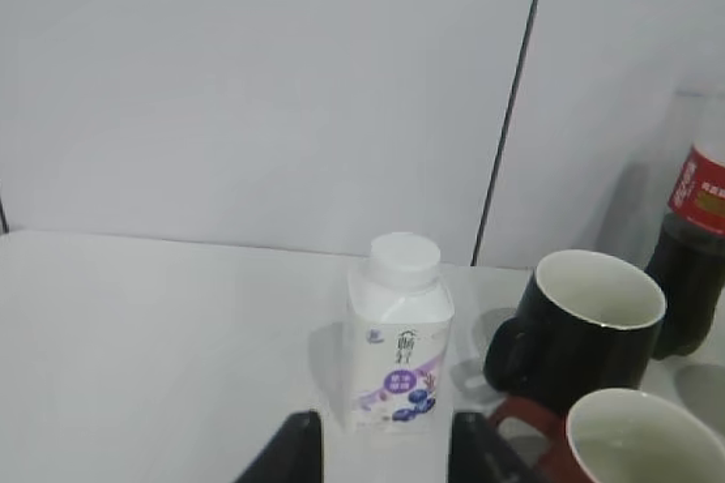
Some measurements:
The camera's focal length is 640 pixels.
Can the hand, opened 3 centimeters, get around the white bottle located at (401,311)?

No.

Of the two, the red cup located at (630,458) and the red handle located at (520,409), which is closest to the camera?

The red cup.

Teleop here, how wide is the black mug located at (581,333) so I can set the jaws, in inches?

3.3 inches.

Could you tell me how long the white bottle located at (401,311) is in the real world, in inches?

4.9 inches.

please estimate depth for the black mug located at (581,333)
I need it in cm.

38.2 centimeters.

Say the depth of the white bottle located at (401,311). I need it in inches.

13.7 inches.

